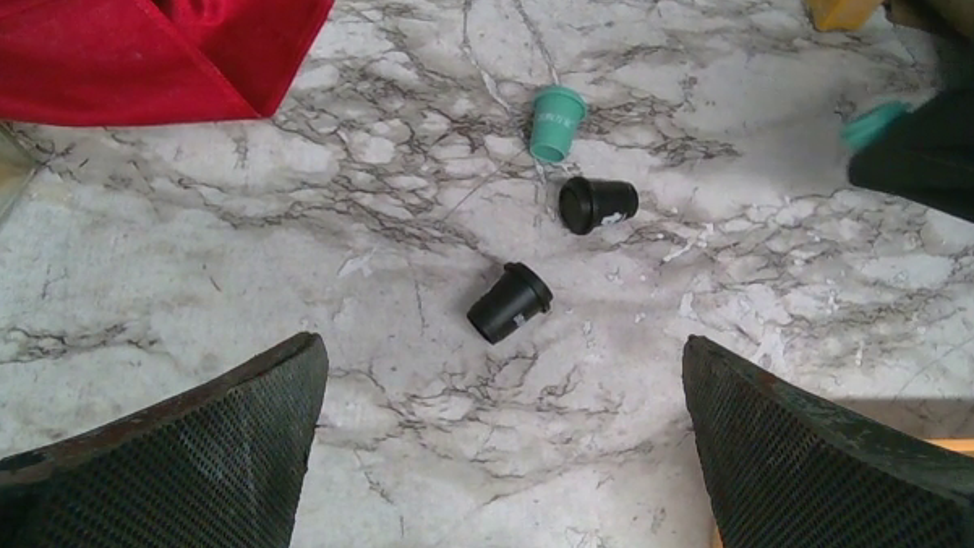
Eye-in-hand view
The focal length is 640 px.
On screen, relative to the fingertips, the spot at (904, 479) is lower.
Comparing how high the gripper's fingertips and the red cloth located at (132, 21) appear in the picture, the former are lower.
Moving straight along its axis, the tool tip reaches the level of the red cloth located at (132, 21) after 26.2 cm.
